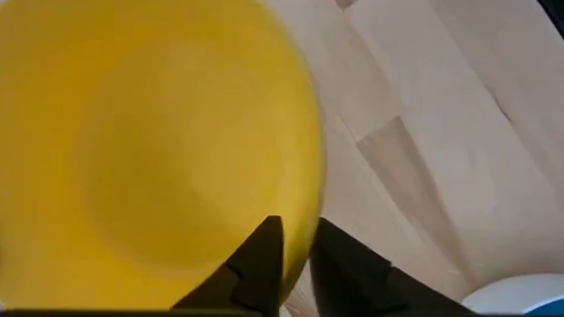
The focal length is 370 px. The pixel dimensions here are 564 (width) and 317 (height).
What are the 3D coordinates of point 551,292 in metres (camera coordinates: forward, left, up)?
(0.182, -0.131, -0.065)

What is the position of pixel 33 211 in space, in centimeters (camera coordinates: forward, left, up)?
(12.7, 8.9, -1.9)

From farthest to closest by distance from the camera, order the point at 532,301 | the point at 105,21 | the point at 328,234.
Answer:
the point at 532,301 > the point at 105,21 > the point at 328,234

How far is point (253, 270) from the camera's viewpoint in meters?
0.07

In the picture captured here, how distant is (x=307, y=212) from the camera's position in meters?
0.09

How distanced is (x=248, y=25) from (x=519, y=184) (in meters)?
0.21

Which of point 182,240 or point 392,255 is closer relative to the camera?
point 182,240

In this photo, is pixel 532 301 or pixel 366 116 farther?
pixel 366 116

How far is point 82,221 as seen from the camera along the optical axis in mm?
134

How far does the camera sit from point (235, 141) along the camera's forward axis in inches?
5.14

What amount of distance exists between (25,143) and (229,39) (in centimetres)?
8.2

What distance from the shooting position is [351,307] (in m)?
0.07

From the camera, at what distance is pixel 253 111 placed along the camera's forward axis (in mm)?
127

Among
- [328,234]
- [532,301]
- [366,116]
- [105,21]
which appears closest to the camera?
[328,234]

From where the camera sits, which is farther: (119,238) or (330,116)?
(330,116)

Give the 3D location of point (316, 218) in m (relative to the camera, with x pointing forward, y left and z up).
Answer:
(0.093, -0.008, -0.015)

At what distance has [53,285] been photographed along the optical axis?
0.392ft

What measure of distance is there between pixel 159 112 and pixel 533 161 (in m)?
0.23

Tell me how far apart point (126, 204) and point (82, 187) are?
0.060 ft

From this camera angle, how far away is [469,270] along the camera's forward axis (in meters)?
0.24

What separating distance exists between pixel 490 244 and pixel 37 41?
0.26 metres

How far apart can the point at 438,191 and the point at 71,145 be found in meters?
0.20

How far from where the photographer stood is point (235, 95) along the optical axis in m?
0.13
